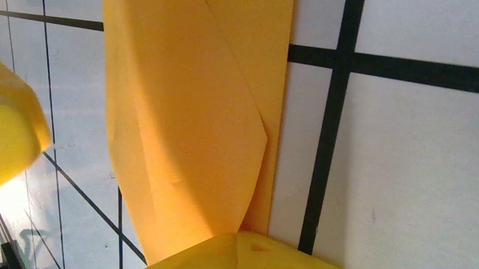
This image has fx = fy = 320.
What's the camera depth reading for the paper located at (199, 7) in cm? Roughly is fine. approx. 9 cm
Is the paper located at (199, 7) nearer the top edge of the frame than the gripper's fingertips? yes
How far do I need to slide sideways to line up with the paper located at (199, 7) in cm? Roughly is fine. left by 1 cm
